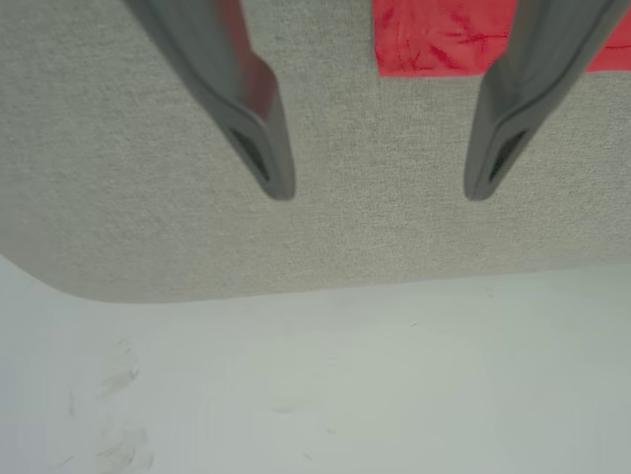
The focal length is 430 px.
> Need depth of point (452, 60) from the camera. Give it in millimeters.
about 190 millimeters
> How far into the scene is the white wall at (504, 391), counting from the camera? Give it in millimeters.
about 480 millimeters
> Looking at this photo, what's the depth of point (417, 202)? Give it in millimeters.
about 290 millimeters
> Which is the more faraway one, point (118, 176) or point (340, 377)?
point (340, 377)
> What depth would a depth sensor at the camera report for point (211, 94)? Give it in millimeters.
about 77 millimeters
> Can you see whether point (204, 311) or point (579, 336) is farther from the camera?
point (204, 311)
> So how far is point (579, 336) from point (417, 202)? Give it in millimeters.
about 364 millimeters
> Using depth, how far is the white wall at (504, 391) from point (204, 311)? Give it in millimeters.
about 393 millimeters
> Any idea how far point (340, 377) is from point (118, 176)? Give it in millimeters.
about 352 millimeters
